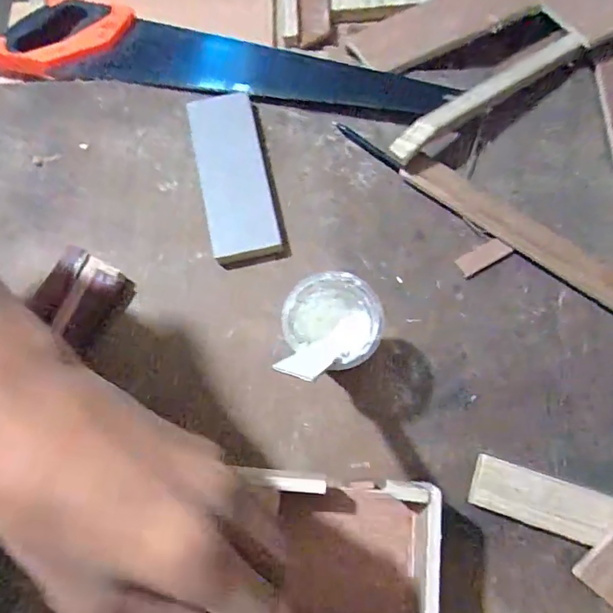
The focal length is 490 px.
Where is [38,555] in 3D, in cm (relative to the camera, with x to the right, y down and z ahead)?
(-9.1, 8.5, 16.9)

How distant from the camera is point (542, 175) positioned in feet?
1.549

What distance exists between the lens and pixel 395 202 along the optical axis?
474 mm

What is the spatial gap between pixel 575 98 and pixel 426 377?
302 mm

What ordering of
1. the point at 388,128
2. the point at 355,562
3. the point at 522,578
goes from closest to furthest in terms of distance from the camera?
the point at 355,562 → the point at 522,578 → the point at 388,128

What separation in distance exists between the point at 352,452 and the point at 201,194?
281 millimetres

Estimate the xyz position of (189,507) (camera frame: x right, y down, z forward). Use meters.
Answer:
(-0.040, 0.068, 0.169)

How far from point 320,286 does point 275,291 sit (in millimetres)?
97

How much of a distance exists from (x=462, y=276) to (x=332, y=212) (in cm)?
13.6

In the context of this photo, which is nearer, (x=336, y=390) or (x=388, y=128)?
(x=336, y=390)

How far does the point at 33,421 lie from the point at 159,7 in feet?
2.141

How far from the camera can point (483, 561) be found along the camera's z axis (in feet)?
1.305

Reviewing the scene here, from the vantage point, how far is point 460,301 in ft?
1.485

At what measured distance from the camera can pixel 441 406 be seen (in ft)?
1.398

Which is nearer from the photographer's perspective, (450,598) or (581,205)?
(450,598)

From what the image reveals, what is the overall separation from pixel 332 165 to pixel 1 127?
13.86 inches

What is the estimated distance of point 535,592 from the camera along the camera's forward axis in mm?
391

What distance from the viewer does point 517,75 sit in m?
0.471

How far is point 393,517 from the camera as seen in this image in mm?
355

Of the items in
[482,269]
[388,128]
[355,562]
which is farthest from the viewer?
[388,128]

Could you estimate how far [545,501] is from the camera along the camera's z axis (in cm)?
39.0

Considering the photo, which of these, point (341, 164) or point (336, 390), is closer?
point (336, 390)

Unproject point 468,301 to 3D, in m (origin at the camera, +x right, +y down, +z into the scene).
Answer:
(0.148, -0.004, 0.452)
